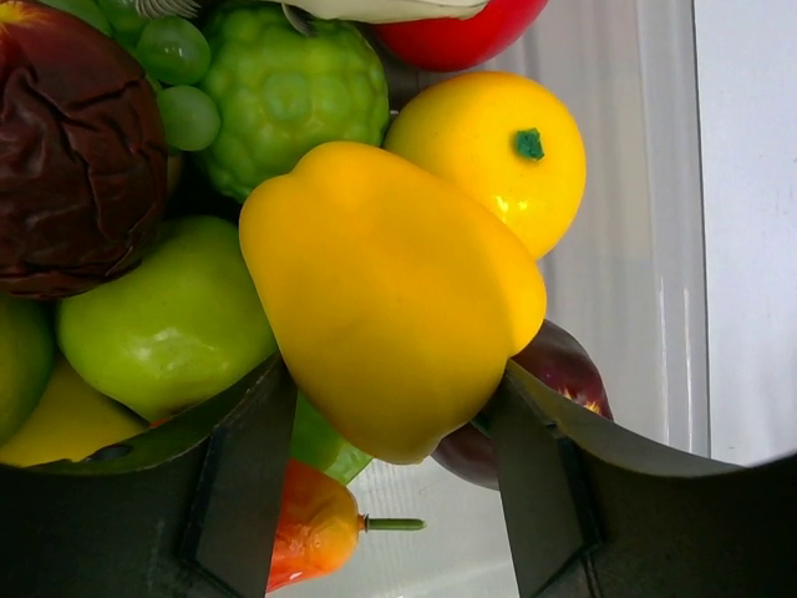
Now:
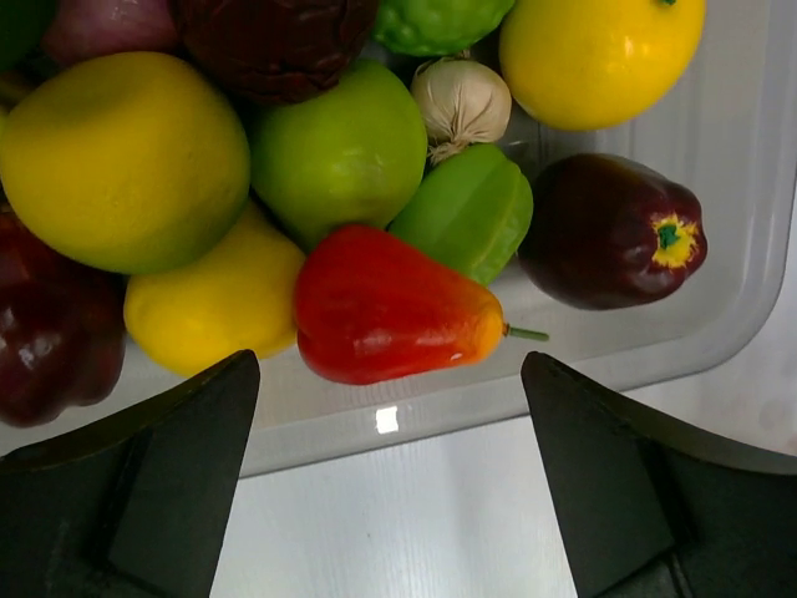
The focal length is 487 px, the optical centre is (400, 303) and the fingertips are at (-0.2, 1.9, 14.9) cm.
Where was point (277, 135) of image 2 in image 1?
[79, 318]
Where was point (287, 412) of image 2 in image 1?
out of view
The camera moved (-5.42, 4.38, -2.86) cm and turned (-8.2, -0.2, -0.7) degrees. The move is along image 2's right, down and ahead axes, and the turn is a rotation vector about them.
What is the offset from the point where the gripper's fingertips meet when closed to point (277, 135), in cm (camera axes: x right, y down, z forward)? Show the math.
Match in image 1: (79, 318)
Lens distortion: small
Without the rotation = (79, 318) rotated by (8.2, 0.2, 0.7) degrees = (80, 244)
Disparity in x = 80 − 277 = -197 px
Pixels from centre = 80 − 400 = -320 px
Depth = (focal length × move right − pixels from centre × move ahead) ÷ disparity = (487 × (-5.42) − (-320) × (-2.86)) ÷ (-197) = (-2639.54 − 915.2) ÷ (-197) = -3554.74 ÷ (-197) = 18.0 cm
Right of the camera = (x − centre x) × depth ÷ focal length = (277 − 400) × 18.0 ÷ 487 = -4.5 cm
Down from the camera = (y − centre y) × depth ÷ focal length = (135 − 303) × 18.0 ÷ 487 = -6.2 cm
From the fingertips = (right, down, depth) − fingertips = (-4.5, -6.2, 18.0) − (-0.2, 1.9, 14.9) = (-4.3, -8.1, 3.1) cm
Between the fingers? no
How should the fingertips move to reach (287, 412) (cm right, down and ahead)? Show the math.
Match in image 1: out of view, so can't triangulate
Depth ≈ 18.7 cm
Right of the camera = (x − centre x) × depth ÷ focal length = (287 − 400) × 18.7 ÷ 487 = -4.3 cm
Down from the camera = (y − centre y) × depth ÷ focal length = (412 − 303) × 18.7 ÷ 487 = 4.2 cm
From the fingertips = (right, down, depth) − fingertips = (-4.3, 4.2, 18.7) − (-0.2, 1.9, 14.9) = (-4.1, 2.3, 3.8) cm
Between the fingers? no
